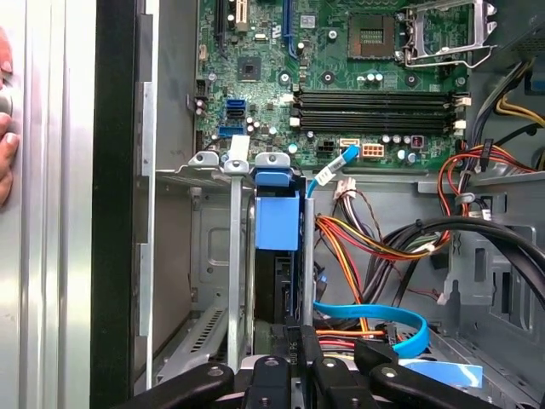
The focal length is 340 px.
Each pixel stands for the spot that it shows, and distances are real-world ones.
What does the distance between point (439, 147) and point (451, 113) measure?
0.100 feet

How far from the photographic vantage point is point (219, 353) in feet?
0.711

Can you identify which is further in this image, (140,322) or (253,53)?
(253,53)

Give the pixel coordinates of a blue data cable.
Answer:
(375,311)

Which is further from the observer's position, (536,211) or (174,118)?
(174,118)

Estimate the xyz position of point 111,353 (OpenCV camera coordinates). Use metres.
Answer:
(-0.074, 0.066, 0.154)

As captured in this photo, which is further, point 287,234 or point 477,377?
point 287,234

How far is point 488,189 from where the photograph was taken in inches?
10.34

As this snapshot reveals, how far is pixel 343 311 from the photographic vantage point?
0.211 meters

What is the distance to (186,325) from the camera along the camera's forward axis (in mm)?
289

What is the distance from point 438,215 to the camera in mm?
312

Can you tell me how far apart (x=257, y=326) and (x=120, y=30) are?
156mm

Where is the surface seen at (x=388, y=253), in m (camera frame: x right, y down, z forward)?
(0.086, 0.033, 0.249)

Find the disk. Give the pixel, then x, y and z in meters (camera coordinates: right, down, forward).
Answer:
(277,223), at (0.002, 0.007, 0.167)

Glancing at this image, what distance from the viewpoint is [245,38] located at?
0.306 m

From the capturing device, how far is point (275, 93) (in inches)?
12.01

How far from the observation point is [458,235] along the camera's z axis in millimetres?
260

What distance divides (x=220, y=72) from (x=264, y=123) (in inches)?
2.45

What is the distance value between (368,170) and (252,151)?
10.8cm
